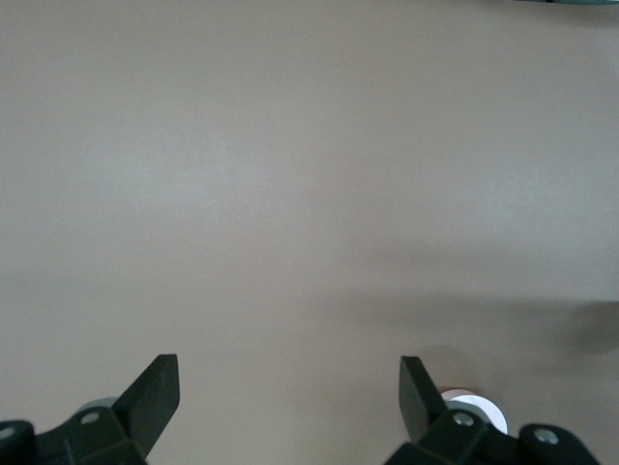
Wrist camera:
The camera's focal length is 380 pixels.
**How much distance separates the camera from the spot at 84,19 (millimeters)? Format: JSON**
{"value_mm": 557}

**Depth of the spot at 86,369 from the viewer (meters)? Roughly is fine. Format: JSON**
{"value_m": 0.59}

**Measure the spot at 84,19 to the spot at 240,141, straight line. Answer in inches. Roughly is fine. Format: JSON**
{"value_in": 12}

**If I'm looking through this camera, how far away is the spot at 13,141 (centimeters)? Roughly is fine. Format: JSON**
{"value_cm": 57}

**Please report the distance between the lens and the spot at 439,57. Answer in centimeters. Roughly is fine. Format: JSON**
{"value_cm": 55}

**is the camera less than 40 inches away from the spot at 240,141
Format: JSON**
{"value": true}

